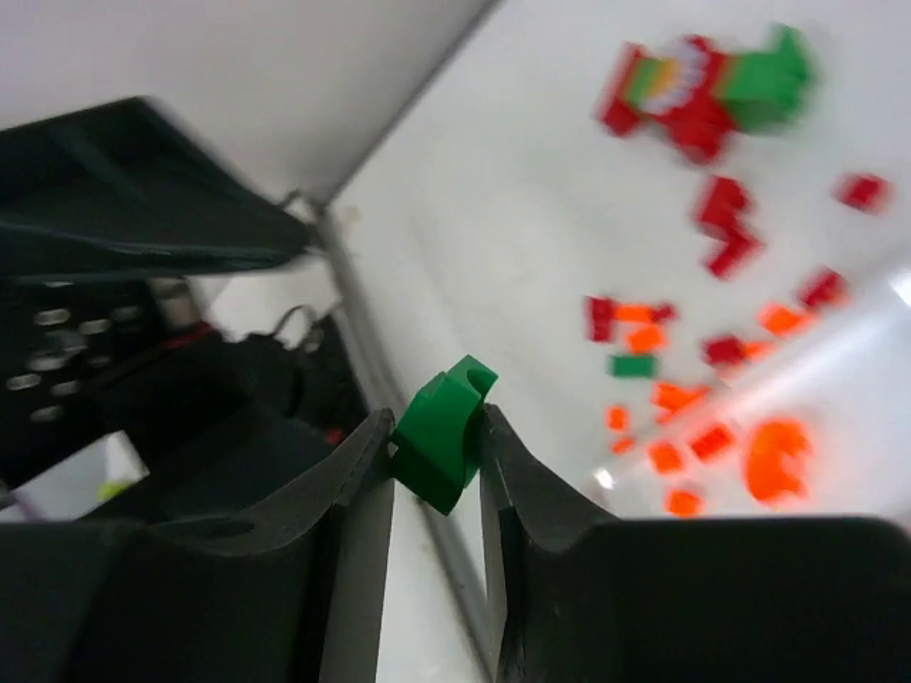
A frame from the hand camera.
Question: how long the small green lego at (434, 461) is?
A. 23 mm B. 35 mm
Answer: B

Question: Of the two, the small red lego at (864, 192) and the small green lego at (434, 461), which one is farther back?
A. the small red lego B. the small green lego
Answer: A

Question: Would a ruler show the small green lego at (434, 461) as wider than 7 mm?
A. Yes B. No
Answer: A

